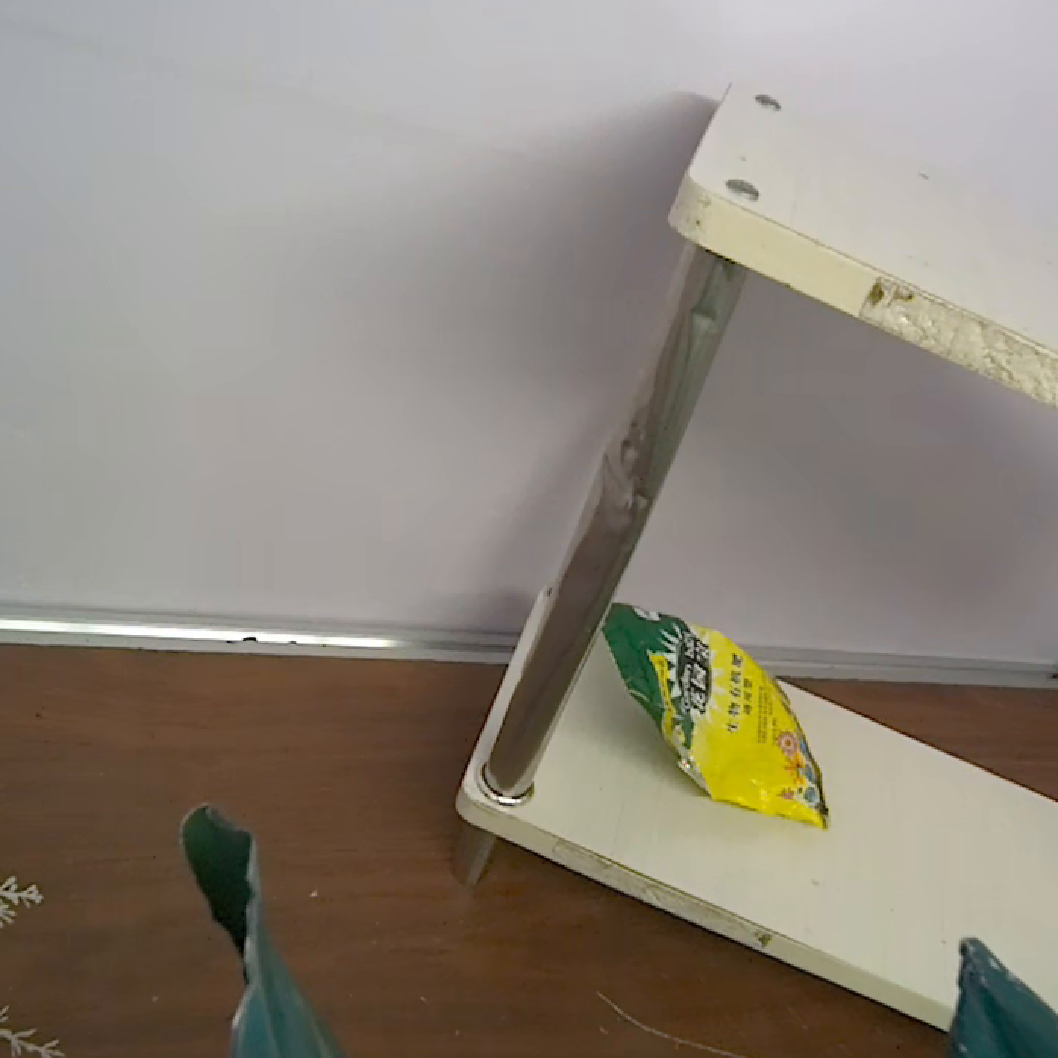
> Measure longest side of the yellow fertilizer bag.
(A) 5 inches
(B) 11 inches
(A)
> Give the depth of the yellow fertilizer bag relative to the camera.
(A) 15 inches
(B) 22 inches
(B)
